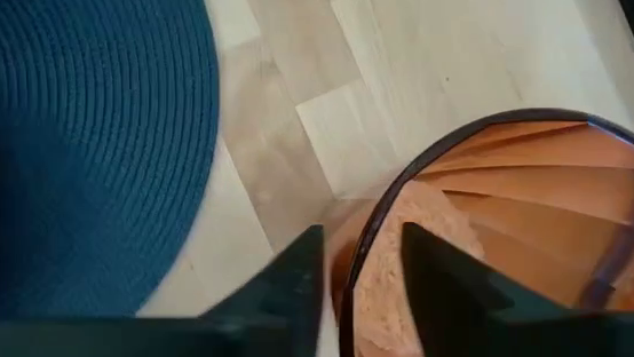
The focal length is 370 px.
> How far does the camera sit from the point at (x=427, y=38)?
approximately 9.7 in
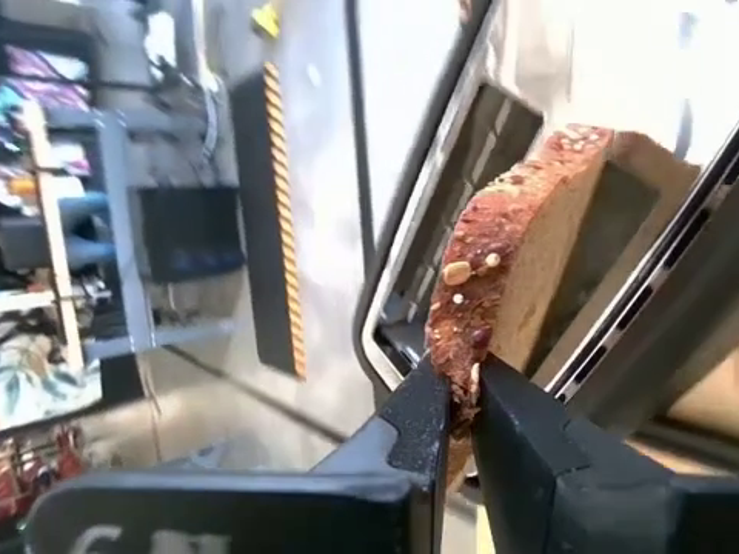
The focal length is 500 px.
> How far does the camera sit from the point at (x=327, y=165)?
approximately 81.8 in
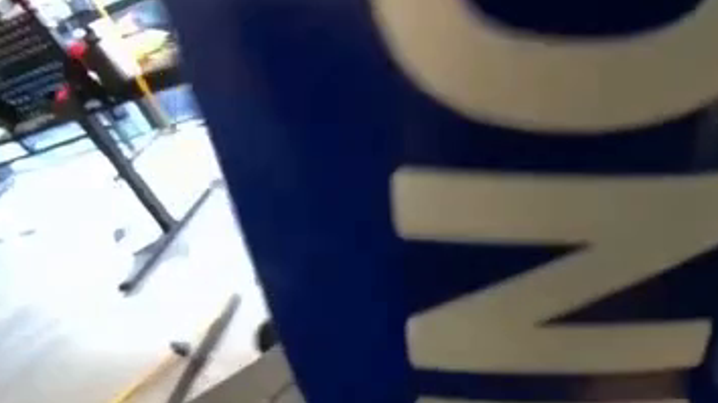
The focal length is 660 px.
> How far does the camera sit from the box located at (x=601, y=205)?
approximately 1.8 in
